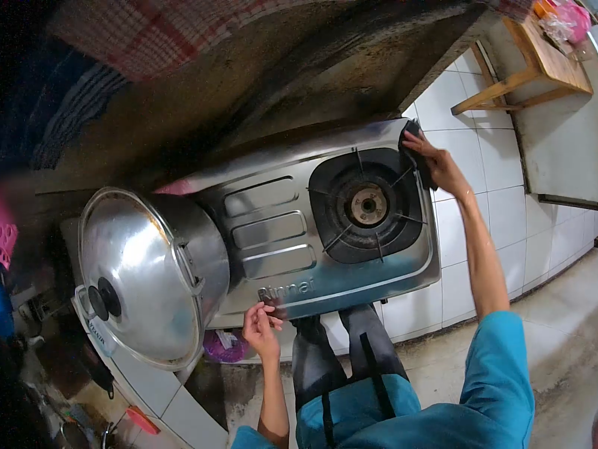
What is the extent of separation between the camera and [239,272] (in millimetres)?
498

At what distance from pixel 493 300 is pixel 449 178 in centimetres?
23.9

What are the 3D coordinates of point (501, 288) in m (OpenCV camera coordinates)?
(0.342, 0.113, 0.266)

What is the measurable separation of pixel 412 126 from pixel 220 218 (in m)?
0.445

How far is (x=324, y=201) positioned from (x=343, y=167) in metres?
0.078

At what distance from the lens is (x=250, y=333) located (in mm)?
425

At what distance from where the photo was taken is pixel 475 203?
1.093 feet

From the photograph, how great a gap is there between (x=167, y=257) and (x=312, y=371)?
0.595 metres

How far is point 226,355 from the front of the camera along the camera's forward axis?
3.679 ft

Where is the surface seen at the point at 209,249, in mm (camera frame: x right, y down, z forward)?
(-153, 42, 367)

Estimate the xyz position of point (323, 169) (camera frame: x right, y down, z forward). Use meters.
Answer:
(0.047, -0.107, 0.435)

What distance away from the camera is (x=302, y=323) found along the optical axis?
0.973 meters

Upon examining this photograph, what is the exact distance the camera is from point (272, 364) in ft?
1.325

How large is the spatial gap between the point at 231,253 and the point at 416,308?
1124 millimetres

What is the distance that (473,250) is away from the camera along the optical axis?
32.0 cm

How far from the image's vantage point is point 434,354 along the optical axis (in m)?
0.977

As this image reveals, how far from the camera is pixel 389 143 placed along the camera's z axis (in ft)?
1.422

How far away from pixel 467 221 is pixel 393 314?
1024 mm
